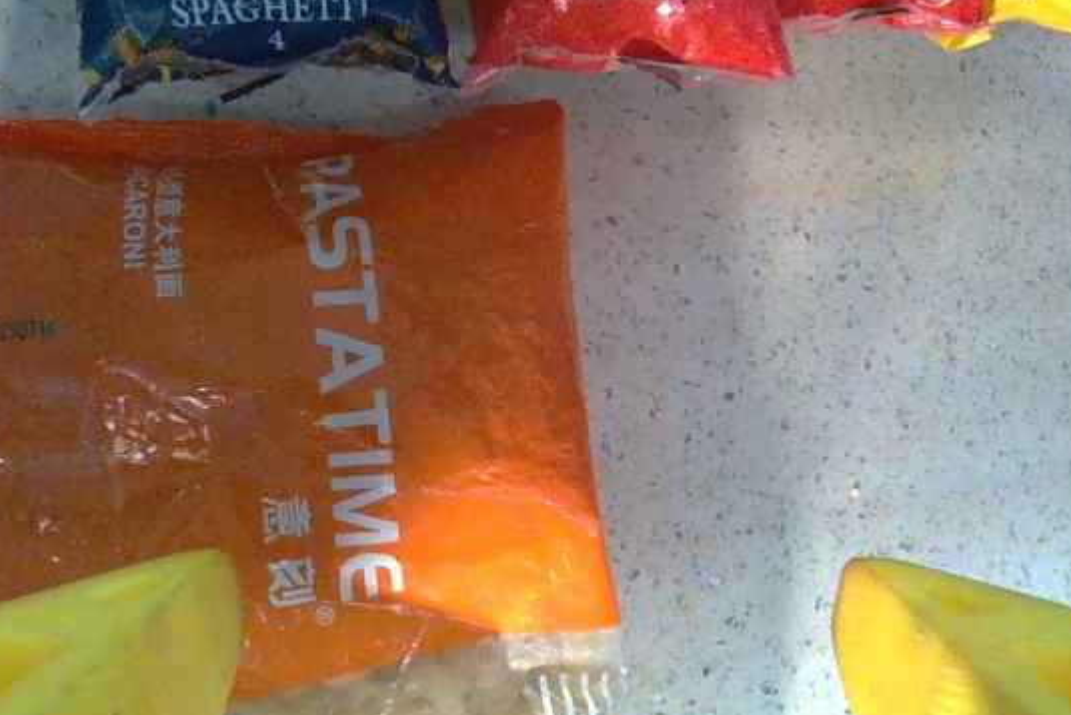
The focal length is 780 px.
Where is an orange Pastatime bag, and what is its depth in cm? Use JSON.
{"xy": [281, 347], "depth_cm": 18.5}
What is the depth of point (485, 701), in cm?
20.3
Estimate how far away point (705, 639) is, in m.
0.25
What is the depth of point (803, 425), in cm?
28.2
